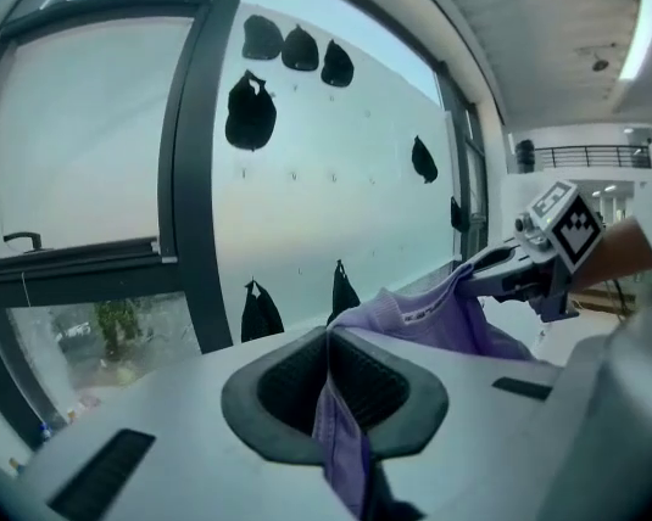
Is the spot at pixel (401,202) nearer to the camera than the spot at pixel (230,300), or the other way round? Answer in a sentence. Of the spot at pixel (230,300) and the spot at pixel (401,202), nearest the camera position is the spot at pixel (230,300).
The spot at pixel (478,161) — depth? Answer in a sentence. From where the picture was taken, the spot at pixel (478,161) is about 60.2 inches away.
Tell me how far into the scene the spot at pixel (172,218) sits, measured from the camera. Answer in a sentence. The scene depth at the spot at pixel (172,218) is 11.8 inches.
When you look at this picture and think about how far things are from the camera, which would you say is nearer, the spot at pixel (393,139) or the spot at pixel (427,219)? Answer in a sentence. Between the spot at pixel (393,139) and the spot at pixel (427,219), the one more in the foreground is the spot at pixel (393,139).
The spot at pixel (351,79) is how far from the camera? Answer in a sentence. The camera is separated from the spot at pixel (351,79) by 20.4 inches.
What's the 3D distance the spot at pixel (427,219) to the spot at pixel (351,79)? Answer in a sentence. The straight-line distance between the spot at pixel (427,219) and the spot at pixel (351,79) is 32.7 inches.
